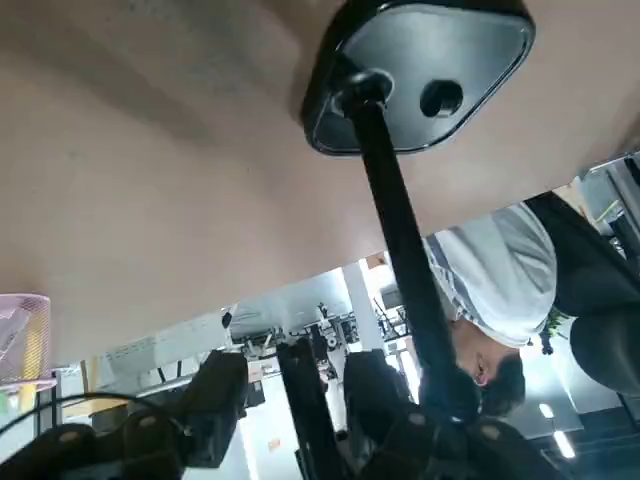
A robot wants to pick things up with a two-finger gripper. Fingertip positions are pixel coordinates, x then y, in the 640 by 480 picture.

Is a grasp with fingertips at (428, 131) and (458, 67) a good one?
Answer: Yes

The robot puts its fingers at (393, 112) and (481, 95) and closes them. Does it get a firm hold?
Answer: No

